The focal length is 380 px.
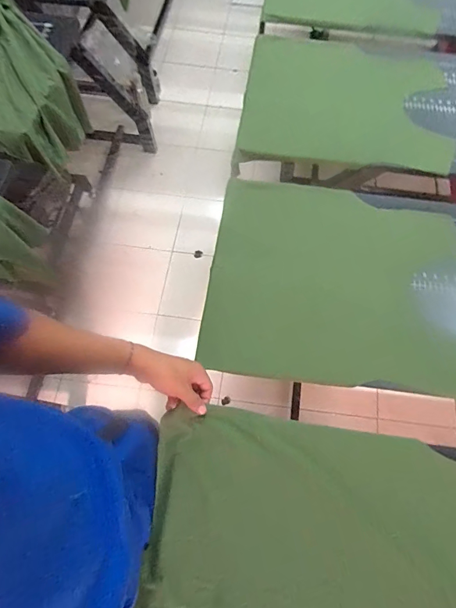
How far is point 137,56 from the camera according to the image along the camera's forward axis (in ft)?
5.874

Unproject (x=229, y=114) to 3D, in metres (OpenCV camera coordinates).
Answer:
(0.014, -0.938, 1.852)

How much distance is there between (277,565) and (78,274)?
1.340 m

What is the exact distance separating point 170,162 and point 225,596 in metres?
1.753

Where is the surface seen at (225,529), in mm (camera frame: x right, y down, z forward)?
(-1, 328, 555)

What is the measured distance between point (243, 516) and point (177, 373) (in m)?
0.235

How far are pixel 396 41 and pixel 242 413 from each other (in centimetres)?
95.4

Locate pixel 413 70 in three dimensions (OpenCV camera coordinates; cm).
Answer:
(45.0, -56.6, 87.0)

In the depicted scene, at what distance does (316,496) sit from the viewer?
574 millimetres

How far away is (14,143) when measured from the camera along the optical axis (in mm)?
856

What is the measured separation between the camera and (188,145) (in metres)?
1.859

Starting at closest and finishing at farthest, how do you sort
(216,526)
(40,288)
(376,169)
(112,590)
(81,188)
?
1. (112,590)
2. (216,526)
3. (376,169)
4. (40,288)
5. (81,188)

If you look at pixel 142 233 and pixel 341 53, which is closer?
pixel 341 53

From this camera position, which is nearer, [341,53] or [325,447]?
[325,447]

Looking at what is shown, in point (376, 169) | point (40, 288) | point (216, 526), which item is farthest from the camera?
point (40, 288)

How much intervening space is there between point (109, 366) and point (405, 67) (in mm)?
954

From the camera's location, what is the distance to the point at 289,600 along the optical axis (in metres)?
0.516

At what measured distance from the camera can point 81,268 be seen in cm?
158.9

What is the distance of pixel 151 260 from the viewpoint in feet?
5.316

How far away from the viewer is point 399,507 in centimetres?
56.1

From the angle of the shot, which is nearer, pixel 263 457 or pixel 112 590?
pixel 112 590

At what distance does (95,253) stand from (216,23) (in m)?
1.510

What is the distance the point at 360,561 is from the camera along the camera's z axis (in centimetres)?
53.5
